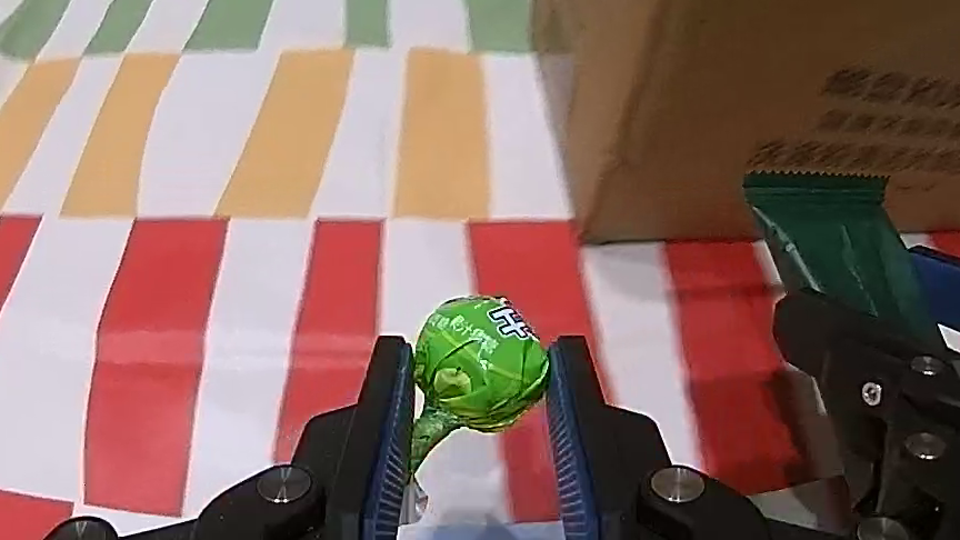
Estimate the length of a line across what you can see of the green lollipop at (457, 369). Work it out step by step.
True size ≈ 2.3 cm
Edges: (429, 314), (489, 432)
Apparent size = √((489 - 429)² + (432 - 314)²) = 132 px
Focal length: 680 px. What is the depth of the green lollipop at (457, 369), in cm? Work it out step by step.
Depth = focal length × true size / apparent size = 680 × 2.3 / 132 = 11.8 cm
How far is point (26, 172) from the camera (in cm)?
25.5
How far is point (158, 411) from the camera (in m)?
0.192
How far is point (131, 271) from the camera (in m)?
0.227
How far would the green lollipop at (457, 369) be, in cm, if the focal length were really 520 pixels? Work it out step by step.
Depth = focal length × true size / apparent size = 520 × 2.3 / 132 = 9.1 cm
